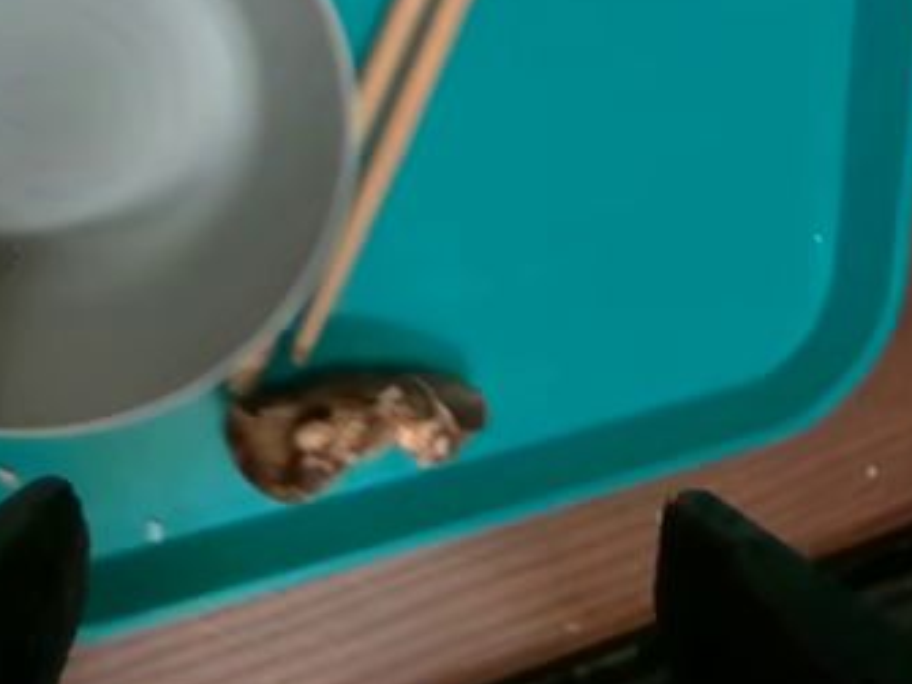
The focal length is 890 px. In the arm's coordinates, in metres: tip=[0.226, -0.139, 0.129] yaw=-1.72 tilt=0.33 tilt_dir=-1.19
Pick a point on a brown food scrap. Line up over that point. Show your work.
Brown food scrap: pixel (314, 426)
Spot straight below the gripper: (224, 214)
Error right in the image ≈ 0.019 m
Error up in the image ≈ -0.056 m
Image right, in the arm's axes = (cos(yaw), sin(yaw)) = (cos(-1.72), sin(-1.72)) = (-0.149, -0.989)
Image up, in the arm's axes = (-sin(yaw), cos(yaw)) = (0.989, -0.149)
Move = error right × image right + error up × image up = 0.019 × (-0.149, -0.989) + (-0.056) × (0.989, -0.149) = (-0.058, -0.010) m
Target = tip + move = (0.226, -0.139) + (-0.058, -0.010) = (0.168, -0.149) m
Length of the move = √((-0.058)² + (-0.010)²) = 0.059 m
Lined up before moving (within 0.02 m)? 0.059 ≥ 0.02, so no
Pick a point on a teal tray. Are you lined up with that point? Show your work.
Teal tray: pixel (635, 252)
Spot straight below the gripper: (224, 214)
Error right in the image ≈ 0.123 m
Error up in the image ≈ -0.026 m
Image right, in the arm's axes = (cos(yaw), sin(yaw)) = (cos(-1.72), sin(-1.72)) = (-0.149, -0.989)
Image up, in the arm's axes = (-sin(yaw), cos(yaw)) = (0.989, -0.149)
Move = error right × image right + error up × image up = 0.123 × (-0.149, -0.989) + (-0.026) × (0.989, -0.149) = (-0.044, -0.118) m
Target = tip + move = (0.226, -0.139) + (-0.044, -0.118) = (0.182, -0.257) m
Length of the move = √((-0.044)² + (-0.118)²) = 0.126 m
Lined up (within 0.02 m)? 0.126 ≥ 0.02, so no
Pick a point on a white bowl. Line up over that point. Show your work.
White bowl: pixel (1, 156)
Spot straight below the gripper: (224, 214)
Error right in the image ≈ -0.048 m
Error up in the image ≈ 0.013 m
Image right, in the arm's axes = (cos(yaw), sin(yaw)) = (cos(-1.72), sin(-1.72)) = (-0.149, -0.989)
Image up, in the arm's axes = (-sin(yaw), cos(yaw)) = (0.989, -0.149)
Move = error right × image right + error up × image up = -0.048 × (-0.149, -0.989) + 0.013 × (0.989, -0.149) = (0.020, 0.046) m
Target = tip + move = (0.226, -0.139) + (0.020, 0.046) = (0.246, -0.093) m
Length of the move = √(0.020² + 0.046²) = 0.050 m
Lined up before moving (within 0.02 m)? 0.050 ≥ 0.02, so no
